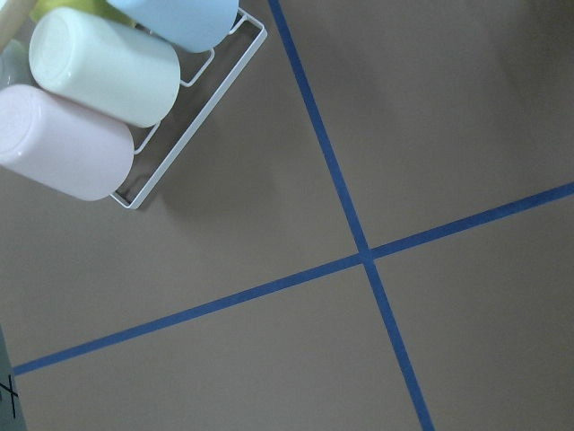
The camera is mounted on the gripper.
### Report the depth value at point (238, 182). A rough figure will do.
407 mm

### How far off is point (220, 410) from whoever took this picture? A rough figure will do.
398 mm

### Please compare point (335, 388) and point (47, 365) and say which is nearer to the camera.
point (335, 388)

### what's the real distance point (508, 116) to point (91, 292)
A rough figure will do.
434 mm

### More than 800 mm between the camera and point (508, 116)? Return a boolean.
false

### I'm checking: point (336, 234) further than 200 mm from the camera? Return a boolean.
true

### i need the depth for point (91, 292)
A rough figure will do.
432 mm

